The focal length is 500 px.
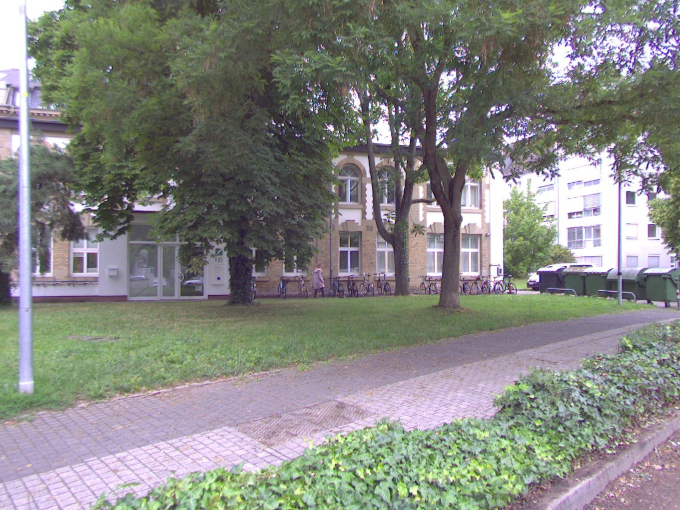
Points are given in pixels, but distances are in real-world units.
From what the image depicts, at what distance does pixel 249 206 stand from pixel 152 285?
1412 cm

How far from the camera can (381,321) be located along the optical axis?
11.3m

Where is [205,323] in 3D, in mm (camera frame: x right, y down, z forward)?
(-3172, 1566, 11602)

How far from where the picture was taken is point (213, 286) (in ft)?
72.2

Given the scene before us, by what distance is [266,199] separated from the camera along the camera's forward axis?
10751mm

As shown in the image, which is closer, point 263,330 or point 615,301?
point 263,330

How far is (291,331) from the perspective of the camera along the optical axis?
31.0 ft

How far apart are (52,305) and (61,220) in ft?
13.1

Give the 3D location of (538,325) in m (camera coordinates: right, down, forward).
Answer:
(4.42, 1.50, 11.06)

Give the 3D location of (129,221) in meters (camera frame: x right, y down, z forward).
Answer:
(-9.01, -1.39, 21.16)

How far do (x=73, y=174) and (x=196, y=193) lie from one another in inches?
297

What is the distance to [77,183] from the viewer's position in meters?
16.1

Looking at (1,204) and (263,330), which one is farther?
(1,204)

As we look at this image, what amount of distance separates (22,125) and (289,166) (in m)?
7.45

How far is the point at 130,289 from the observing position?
75.3ft

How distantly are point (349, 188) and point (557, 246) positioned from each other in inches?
1283

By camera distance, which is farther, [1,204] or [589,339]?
[1,204]

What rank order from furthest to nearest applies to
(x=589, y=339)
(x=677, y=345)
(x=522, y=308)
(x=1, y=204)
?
1. (x=1, y=204)
2. (x=522, y=308)
3. (x=589, y=339)
4. (x=677, y=345)

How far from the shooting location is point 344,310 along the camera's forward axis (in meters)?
13.4

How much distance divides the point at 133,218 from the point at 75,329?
11.2m

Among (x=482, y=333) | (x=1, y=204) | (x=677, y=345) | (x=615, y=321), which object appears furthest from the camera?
(x=1, y=204)

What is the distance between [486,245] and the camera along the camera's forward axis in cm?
2796

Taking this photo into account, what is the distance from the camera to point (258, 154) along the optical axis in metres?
10.7
